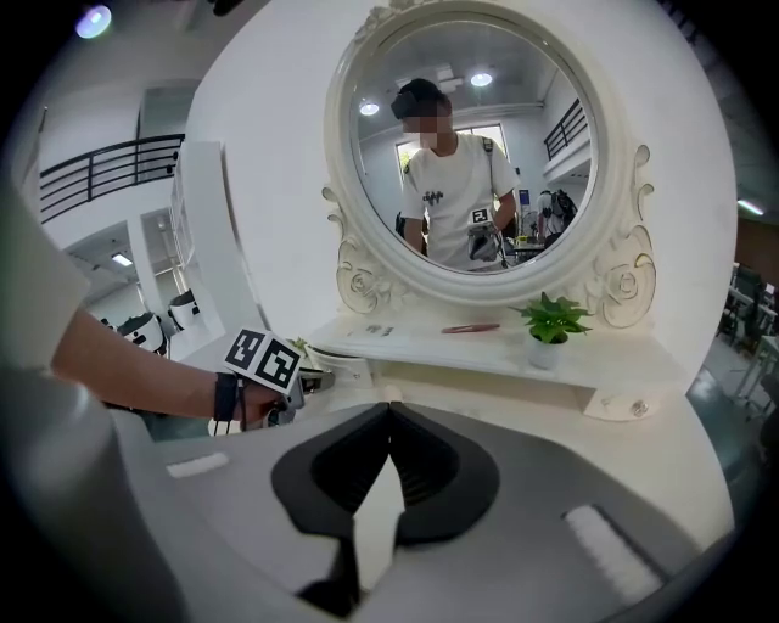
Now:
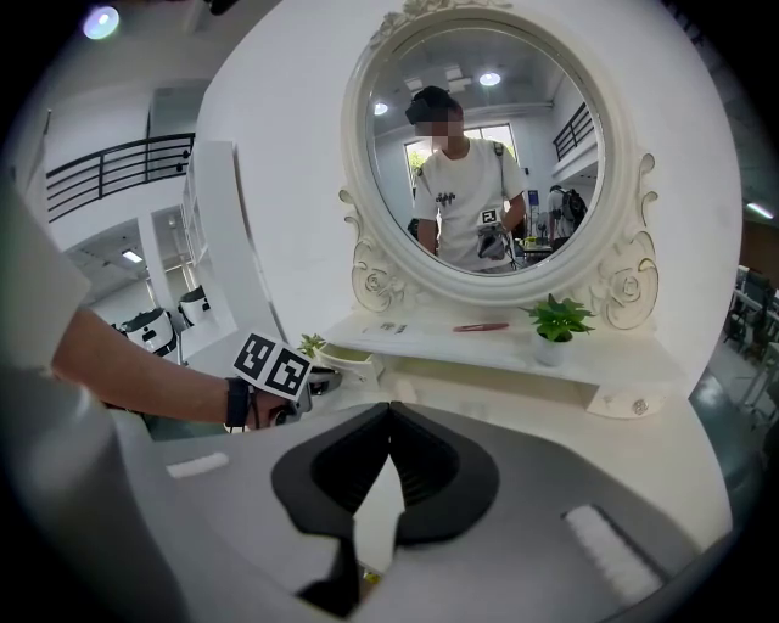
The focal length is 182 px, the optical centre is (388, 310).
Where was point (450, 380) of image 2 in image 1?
[440, 384]
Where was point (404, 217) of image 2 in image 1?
[391, 216]
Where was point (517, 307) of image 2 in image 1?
[509, 306]
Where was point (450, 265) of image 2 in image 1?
[438, 264]
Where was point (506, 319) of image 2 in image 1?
[497, 319]
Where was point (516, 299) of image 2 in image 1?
[508, 299]
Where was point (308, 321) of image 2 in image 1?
[295, 323]
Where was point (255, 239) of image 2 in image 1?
[242, 241]
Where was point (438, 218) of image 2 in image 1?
[427, 217]
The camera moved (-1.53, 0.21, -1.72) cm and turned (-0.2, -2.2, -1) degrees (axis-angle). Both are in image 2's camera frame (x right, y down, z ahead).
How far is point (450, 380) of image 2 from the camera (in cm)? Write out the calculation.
Same point in image 1: (440, 384)
Lens distortion: small
With the camera's turn undone = (440, 384) rotated by (0.2, 2.2, 1) degrees = (446, 385)
Parallax in y = 385 − 380 = 5 px, too small to triangulate
Depth ≈ 34.2 cm
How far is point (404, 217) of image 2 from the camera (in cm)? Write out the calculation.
Same point in image 1: (391, 216)
Lens distortion: small
With the camera's turn undone = (391, 216) rotated by (0.2, 2.2, 1) degrees = (400, 215)
Parallax in x = 400 − 404 = -4 px, too small to triangulate
Depth ≈ 36.0 cm
